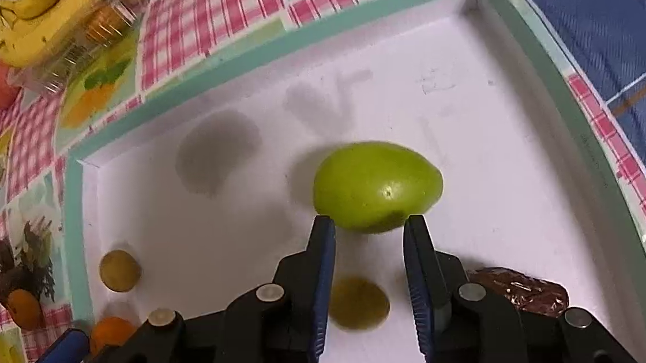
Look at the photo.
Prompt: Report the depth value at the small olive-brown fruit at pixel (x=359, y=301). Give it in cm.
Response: 13.4

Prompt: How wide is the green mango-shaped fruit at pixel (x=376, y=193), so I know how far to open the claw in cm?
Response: 3.7

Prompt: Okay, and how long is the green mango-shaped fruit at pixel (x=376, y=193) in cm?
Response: 5.3

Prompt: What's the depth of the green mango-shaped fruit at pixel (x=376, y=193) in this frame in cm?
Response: 13.2

